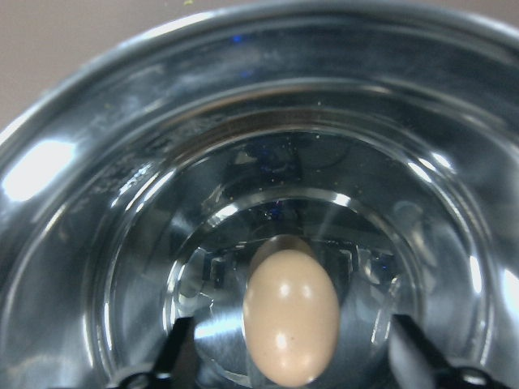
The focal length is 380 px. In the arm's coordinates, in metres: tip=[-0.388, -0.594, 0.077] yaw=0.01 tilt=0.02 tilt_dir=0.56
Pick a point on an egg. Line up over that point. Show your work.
Egg: at (290, 303)
Spot straight below the gripper: (290, 330)
Gap right in the image ≈ 0.000 m
Gap up in the image ≈ 0.013 m
Image right, in the arm's axes = (cos(yaw), sin(yaw)) = (cos(0.01), sin(0.01)) = (1.000, 0.010)
Image up, in the arm's axes = (-sin(yaw), cos(yaw)) = (-0.010, 1.000)
Move = gap right × image right + gap up × image up = 0.000 × (1.000, 0.010) + 0.013 × (-0.010, 1.000) = (0.000, 0.013) m
New position = tip + move = (-0.388, -0.594) + (0.000, 0.013) = (-0.388, -0.581) m
Distance to move = √(0.000² + 0.013²) = 0.013 m
Lined up before moving (within 0.02 m)? 0.013 < 0.02, so yes
